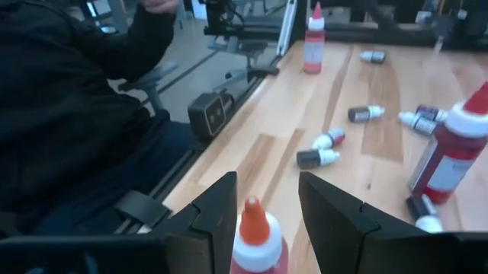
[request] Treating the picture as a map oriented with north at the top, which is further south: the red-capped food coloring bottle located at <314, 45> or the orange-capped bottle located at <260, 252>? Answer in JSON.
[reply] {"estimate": "the orange-capped bottle"}
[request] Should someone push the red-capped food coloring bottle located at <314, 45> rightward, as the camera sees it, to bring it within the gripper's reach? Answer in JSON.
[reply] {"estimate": "no"}
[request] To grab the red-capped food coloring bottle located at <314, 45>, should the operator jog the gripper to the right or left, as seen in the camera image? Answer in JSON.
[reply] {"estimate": "right"}
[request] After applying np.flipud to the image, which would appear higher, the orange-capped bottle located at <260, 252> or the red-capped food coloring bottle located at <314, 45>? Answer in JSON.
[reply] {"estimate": "the orange-capped bottle"}
